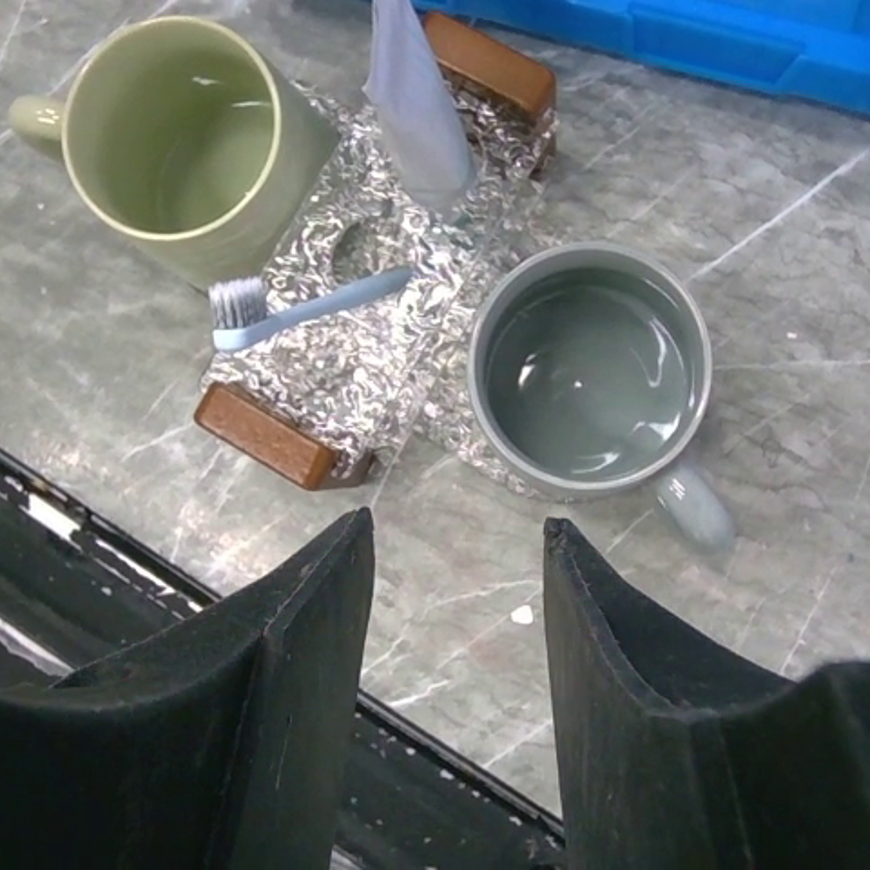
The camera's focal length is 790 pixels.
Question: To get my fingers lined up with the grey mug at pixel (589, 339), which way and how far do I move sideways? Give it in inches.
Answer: Right by 2.1in.

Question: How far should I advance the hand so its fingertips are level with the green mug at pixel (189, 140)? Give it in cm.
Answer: Roughly 26.7cm.

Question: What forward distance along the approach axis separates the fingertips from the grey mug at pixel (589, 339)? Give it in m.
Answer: Roughly 0.179m.

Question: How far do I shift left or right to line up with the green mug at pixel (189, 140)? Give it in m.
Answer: Left by 0.137m.

